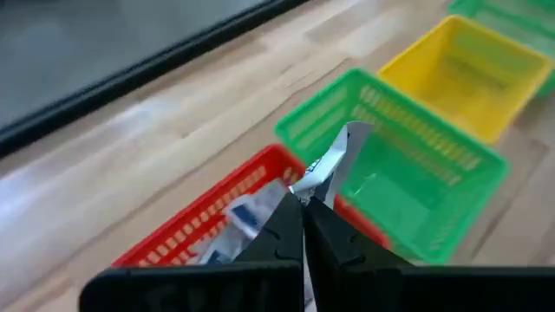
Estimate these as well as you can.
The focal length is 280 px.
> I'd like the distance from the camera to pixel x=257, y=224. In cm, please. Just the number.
20.4
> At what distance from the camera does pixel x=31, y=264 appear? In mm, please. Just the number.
222
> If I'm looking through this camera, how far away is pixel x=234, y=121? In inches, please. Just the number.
11.9
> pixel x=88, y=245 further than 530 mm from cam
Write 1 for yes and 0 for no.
0
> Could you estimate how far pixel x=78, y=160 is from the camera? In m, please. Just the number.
0.274
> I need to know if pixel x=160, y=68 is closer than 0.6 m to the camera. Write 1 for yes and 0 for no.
1
